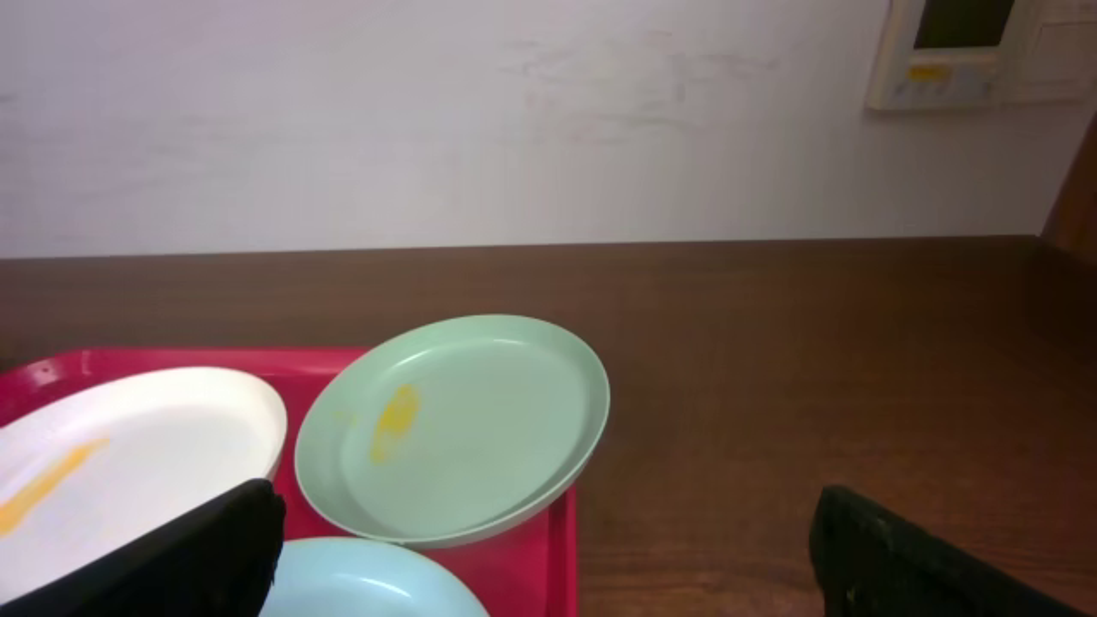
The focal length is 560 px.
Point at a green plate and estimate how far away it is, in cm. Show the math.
Pixel: (451, 429)
Opposite edges: (301, 483), (608, 380)
Span in the image = sqrt((608 - 301)^2 + (483 - 380)^2) = 324 px
Actual span ≈ 18.4 cm
Distance = focal length * actual span / span in the image = 560 * 18.4 / 324 = 31.8 cm
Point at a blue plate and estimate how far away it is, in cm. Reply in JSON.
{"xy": [348, 576], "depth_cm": 25.8}
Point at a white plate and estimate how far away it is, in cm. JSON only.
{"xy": [127, 453], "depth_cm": 34.4}
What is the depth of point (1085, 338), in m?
0.444
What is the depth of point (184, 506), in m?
0.307
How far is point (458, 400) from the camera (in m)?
0.369
